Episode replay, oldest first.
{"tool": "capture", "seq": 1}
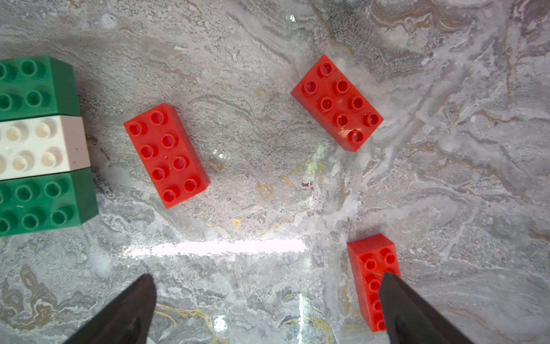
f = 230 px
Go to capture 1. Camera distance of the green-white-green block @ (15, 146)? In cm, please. 13.0
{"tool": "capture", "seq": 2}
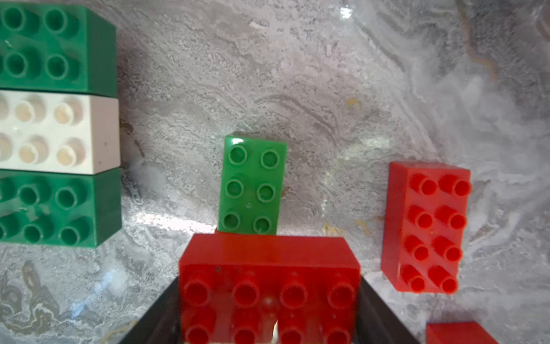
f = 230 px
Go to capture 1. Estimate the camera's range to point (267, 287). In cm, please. 20.4
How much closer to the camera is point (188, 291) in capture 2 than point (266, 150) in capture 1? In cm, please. 10.9
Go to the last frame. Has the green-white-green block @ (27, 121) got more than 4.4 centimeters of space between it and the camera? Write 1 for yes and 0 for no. 1
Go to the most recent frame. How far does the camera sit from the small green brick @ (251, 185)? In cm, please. 11.9
